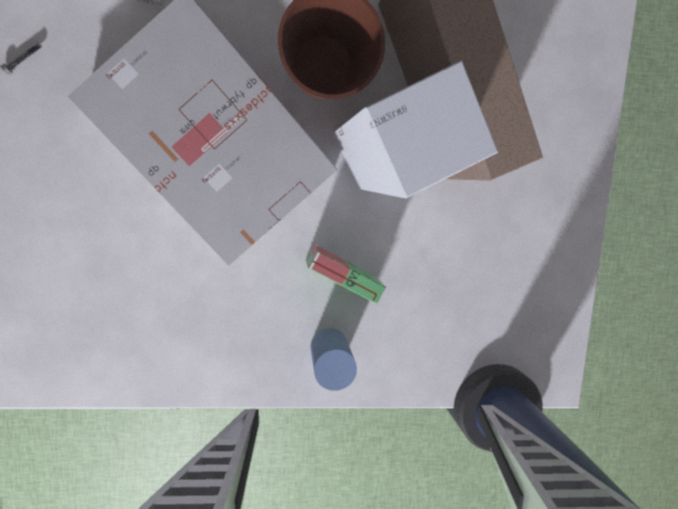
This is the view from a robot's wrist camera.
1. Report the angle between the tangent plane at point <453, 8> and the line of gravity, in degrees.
90 degrees
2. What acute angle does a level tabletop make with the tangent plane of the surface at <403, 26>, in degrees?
90 degrees
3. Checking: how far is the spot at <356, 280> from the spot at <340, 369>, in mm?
79 millimetres
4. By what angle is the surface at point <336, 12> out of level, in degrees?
81 degrees
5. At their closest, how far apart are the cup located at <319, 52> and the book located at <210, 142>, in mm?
20 millimetres
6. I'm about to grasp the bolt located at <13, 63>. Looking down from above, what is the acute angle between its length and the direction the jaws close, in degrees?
35 degrees
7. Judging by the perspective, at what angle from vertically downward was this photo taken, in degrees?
11 degrees
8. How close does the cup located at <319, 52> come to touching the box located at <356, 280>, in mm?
126 millimetres
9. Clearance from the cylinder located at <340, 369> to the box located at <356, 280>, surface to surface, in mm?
48 millimetres
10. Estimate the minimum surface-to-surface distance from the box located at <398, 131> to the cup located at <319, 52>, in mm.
17 millimetres
